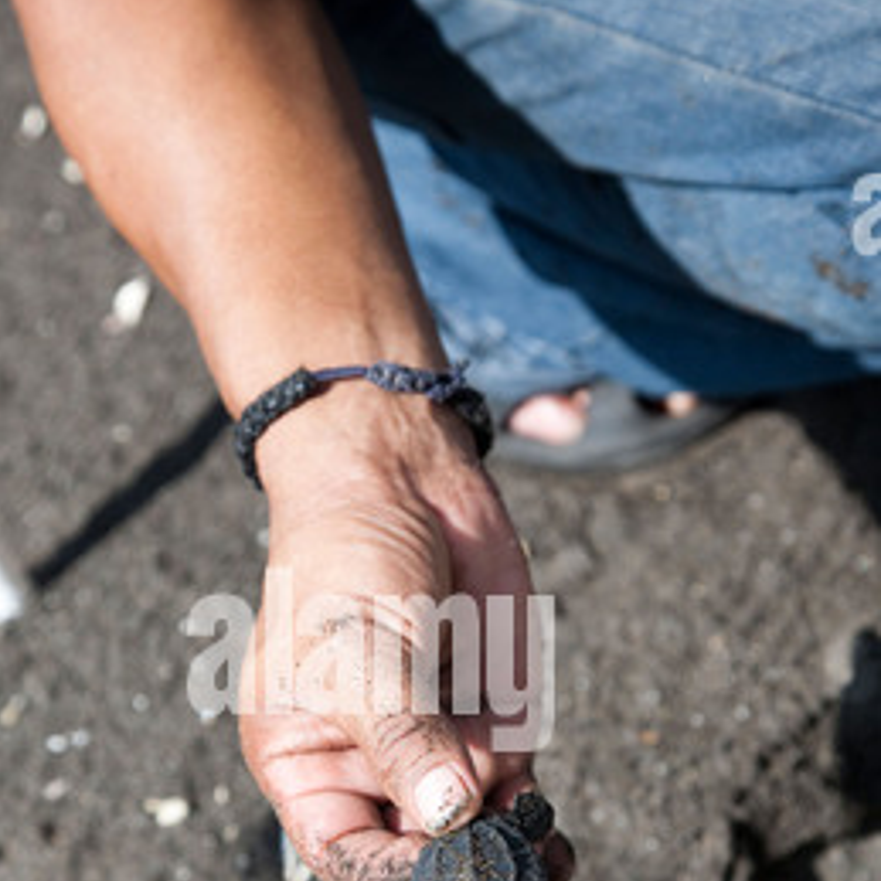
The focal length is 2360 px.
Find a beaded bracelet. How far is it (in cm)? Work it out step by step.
Position in the image: (372, 375)
Opposite edges: (239, 416), (474, 389)
Size in pixels = √((474 − 239)² + (416 − 389)²) = 237 px
Physical size ≈ 6.8 cm
Distance from the camera = focal length × physical size / size in pixels = 2360 × 6.8 / 237 = 67.7 cm
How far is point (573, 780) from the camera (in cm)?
84.4
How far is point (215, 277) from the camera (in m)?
0.690
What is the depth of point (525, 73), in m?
0.769
